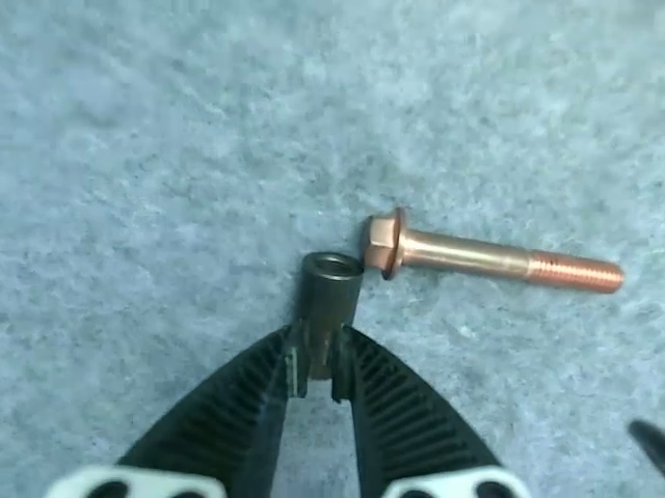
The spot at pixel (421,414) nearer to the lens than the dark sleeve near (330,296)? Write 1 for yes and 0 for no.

1

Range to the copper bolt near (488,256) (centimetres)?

13.1

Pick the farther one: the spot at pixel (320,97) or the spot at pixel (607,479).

spot at pixel (607,479)

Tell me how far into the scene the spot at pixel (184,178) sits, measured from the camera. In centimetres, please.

13.7

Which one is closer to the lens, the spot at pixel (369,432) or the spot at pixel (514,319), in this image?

spot at pixel (369,432)

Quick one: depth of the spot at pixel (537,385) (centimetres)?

15.3

